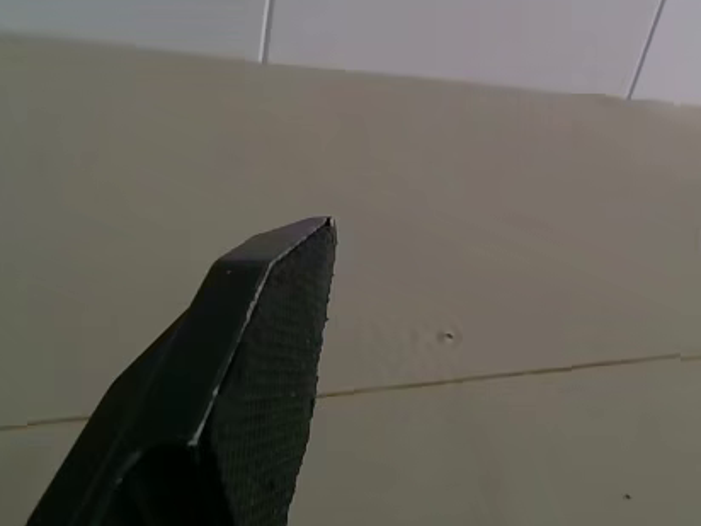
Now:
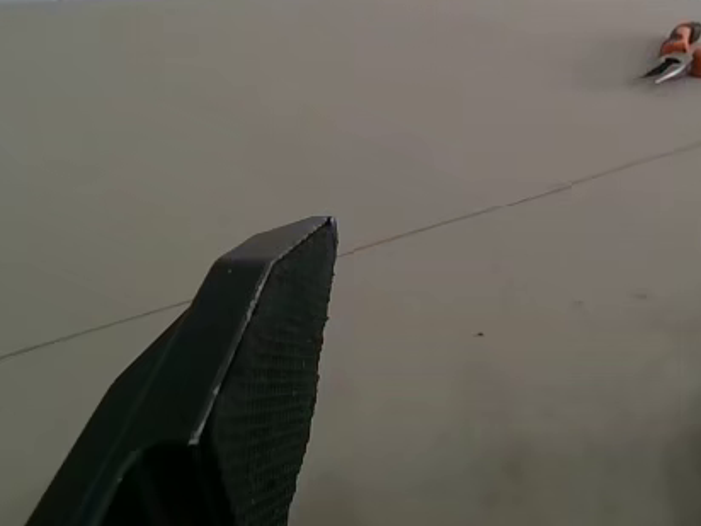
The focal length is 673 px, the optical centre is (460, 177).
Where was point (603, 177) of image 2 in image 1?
out of view
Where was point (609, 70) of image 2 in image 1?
out of view
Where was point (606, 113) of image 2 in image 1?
out of view
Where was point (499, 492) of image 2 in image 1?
out of view
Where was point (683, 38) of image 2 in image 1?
out of view
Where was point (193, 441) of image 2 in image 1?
on the gripper
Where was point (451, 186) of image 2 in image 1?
[600, 326]
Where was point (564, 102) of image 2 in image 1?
out of view
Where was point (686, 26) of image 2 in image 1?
out of view
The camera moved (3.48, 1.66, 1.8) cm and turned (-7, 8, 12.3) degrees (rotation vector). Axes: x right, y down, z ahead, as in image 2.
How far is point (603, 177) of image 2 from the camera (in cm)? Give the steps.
In image 1: out of view, so can't triangulate
Estimated depth ~ 33.0 cm
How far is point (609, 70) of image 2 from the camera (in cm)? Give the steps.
In image 1: out of view, so can't triangulate
Estimated depth ~ 46.9 cm
